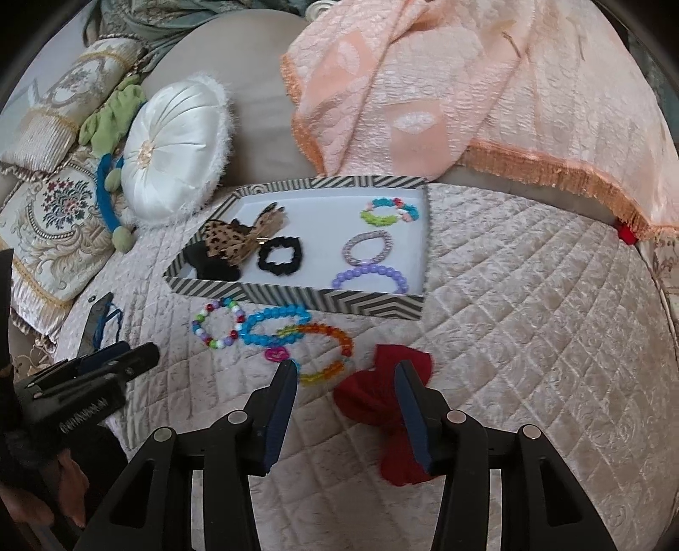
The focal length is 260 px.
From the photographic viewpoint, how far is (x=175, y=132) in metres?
0.371

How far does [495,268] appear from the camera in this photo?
0.257 metres

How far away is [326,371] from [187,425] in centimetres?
14.2

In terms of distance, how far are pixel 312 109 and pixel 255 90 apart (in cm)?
18.1

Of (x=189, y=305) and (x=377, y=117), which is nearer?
(x=189, y=305)

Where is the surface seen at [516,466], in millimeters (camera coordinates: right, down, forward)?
(52, 50, 53)

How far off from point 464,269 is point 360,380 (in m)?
0.174

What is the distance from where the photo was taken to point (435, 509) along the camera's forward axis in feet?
0.413

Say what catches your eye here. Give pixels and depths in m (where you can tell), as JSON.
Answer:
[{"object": "multicolour bead bracelet", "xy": [218, 324]}, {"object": "blue bracelet", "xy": [271, 326]}, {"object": "rainbow bracelet", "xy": [322, 352]}, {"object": "striped tray", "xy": [322, 302], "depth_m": 0.242}, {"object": "red bow", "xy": [377, 407], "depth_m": 0.163}]

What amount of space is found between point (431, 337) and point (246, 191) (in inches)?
15.59

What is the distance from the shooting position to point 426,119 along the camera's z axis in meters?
0.316

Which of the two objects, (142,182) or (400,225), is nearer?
(400,225)

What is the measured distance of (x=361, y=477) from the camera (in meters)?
0.152

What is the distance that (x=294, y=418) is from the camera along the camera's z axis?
7.47 inches

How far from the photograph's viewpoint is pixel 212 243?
280mm

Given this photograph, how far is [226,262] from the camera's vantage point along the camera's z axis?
289mm

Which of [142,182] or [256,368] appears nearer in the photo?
[256,368]

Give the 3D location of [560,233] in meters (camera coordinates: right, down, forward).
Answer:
(0.322, -0.100, 0.276)
